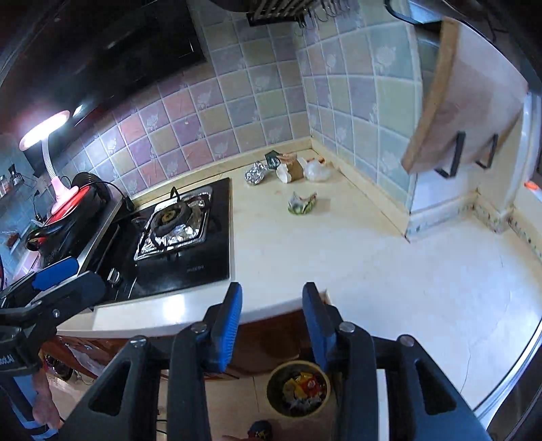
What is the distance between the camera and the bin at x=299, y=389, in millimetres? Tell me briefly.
In camera coordinates, the bin at x=299, y=389 has a depth of 705 mm.
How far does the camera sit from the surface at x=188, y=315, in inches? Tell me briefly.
From the lens, the surface at x=188, y=315 is about 12.7 in away.
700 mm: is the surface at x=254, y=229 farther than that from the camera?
No
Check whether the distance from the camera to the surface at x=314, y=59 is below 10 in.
No
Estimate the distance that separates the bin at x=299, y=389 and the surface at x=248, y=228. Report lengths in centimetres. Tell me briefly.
As the crow flies, the bin at x=299, y=389 to the surface at x=248, y=228 is 74.8 cm.
